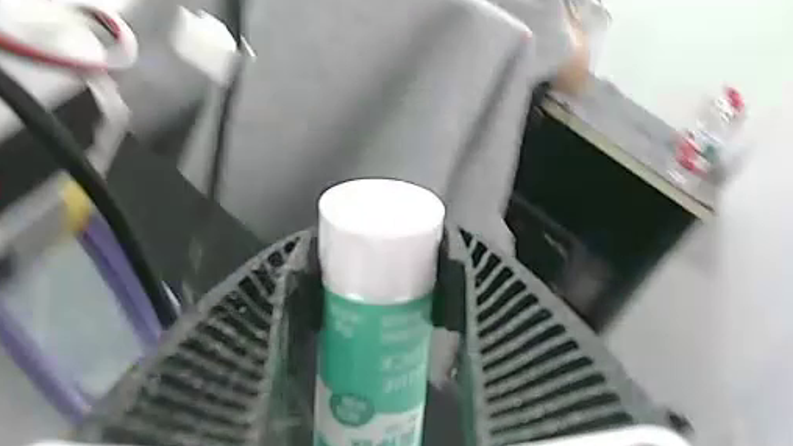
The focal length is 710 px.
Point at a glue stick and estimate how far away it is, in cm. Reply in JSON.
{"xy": [378, 382], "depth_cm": 12.7}
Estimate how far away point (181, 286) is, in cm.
47.0
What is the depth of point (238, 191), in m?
0.85
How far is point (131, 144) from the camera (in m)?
0.57
